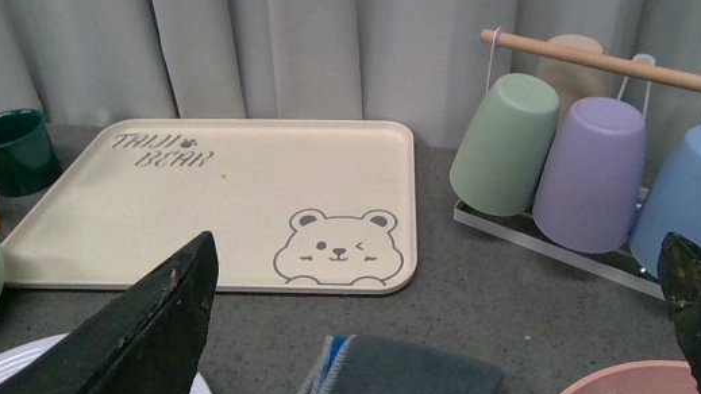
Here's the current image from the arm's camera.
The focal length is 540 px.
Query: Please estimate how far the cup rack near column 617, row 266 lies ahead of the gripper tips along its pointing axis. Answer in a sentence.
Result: The fingertips would come level with the cup rack near column 617, row 266 after a forward move of 257 mm.
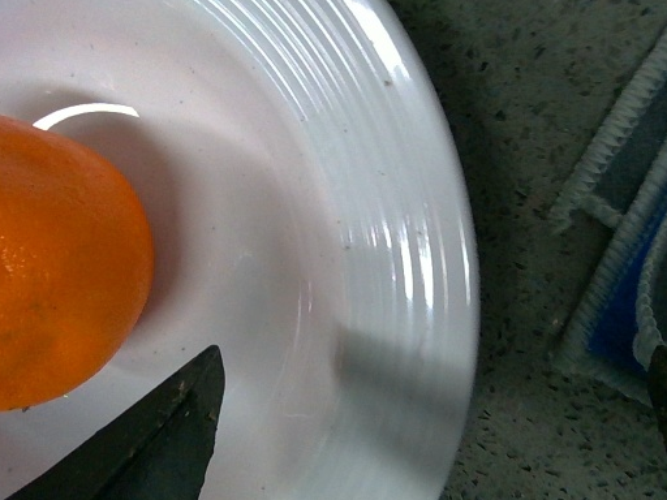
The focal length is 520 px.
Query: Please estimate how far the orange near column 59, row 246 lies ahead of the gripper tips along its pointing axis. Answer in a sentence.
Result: The fingertips would come level with the orange near column 59, row 246 after a forward move of 18 mm.
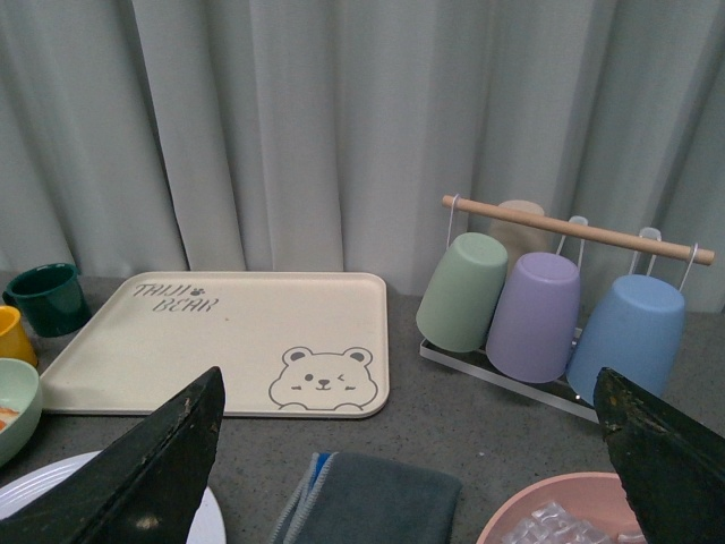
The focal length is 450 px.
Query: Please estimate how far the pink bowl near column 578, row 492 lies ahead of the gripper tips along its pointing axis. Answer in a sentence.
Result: The fingertips would come level with the pink bowl near column 578, row 492 after a forward move of 104 mm.
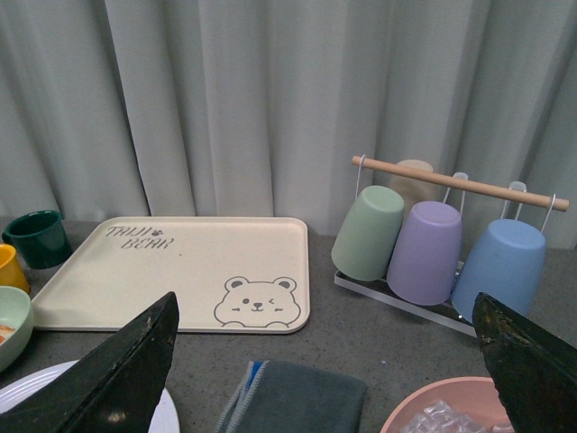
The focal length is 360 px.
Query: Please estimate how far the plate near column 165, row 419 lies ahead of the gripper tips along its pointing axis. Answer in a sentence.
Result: The fingertips would come level with the plate near column 165, row 419 after a forward move of 115 mm.
